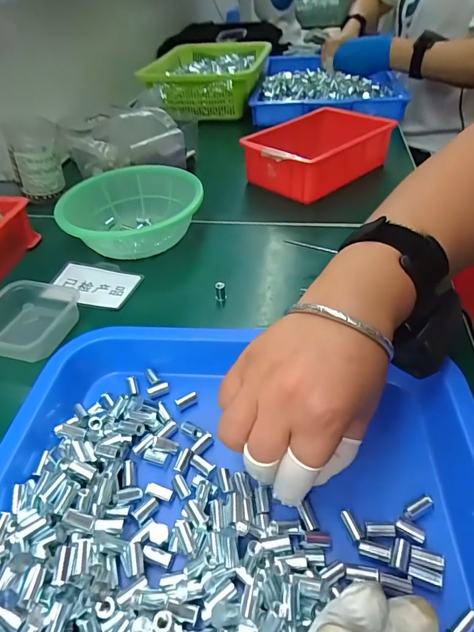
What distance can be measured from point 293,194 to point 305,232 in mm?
86

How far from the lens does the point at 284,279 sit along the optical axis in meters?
0.416

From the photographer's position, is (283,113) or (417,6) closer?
(283,113)

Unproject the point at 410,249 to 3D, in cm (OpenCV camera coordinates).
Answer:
(10.6, -4.0, 24.4)

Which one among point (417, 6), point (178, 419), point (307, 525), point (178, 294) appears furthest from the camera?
point (417, 6)

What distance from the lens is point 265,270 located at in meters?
0.424

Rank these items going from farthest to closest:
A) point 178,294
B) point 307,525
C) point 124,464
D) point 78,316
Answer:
point 178,294
point 78,316
point 124,464
point 307,525

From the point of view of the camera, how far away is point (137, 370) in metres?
0.328

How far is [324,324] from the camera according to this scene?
22.2cm

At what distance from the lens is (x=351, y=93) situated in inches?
30.29

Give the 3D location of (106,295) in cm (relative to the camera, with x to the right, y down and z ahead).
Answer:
(-13.4, -2.1, 40.8)

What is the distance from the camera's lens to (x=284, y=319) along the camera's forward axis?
0.792 ft

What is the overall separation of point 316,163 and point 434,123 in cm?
59.4

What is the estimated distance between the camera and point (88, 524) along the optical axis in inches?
8.81

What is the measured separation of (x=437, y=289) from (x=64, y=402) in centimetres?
28.6

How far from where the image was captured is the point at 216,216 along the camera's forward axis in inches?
20.47

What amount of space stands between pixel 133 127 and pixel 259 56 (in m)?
0.640

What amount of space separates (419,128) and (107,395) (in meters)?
0.954

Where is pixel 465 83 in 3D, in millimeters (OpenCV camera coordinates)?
(433, -441, 755)

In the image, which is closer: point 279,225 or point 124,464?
point 124,464

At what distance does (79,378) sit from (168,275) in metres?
0.164

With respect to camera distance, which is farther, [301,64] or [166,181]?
[301,64]

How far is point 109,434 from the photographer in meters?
0.275
